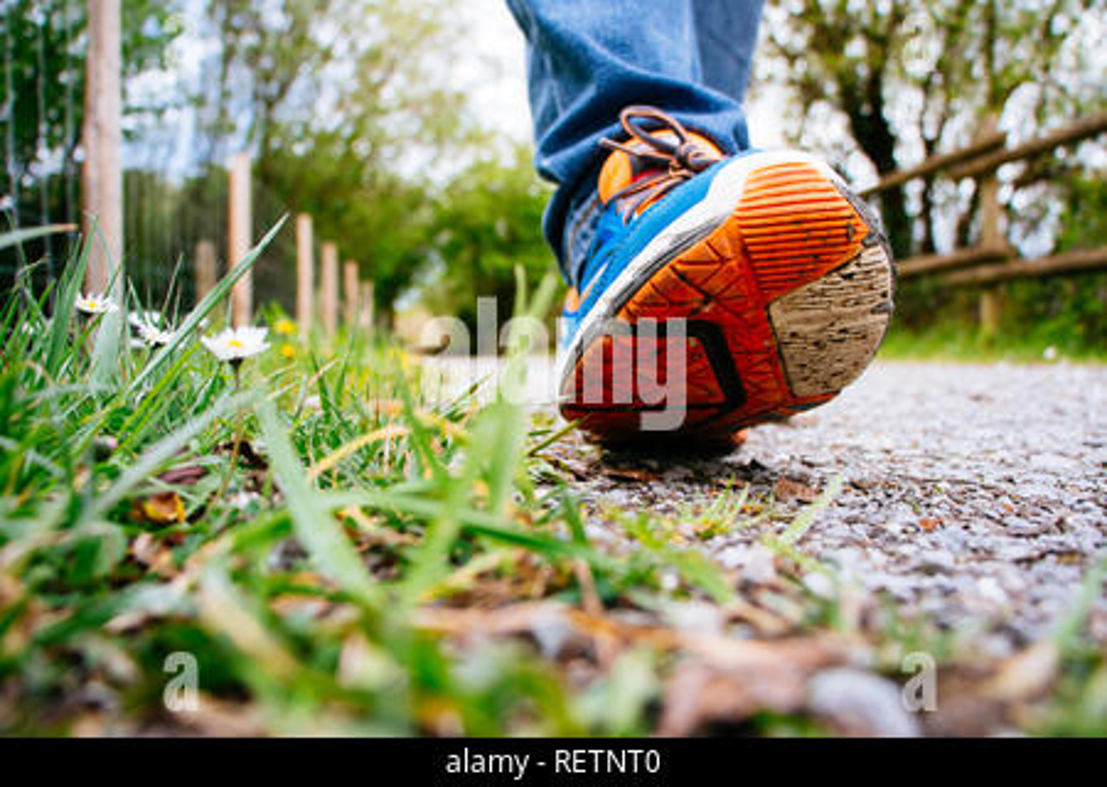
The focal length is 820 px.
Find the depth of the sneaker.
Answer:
about 30.6 cm
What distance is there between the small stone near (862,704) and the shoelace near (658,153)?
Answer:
about 28.4 cm
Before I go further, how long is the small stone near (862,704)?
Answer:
about 2.4 cm
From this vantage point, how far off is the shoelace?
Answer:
about 38.9 cm
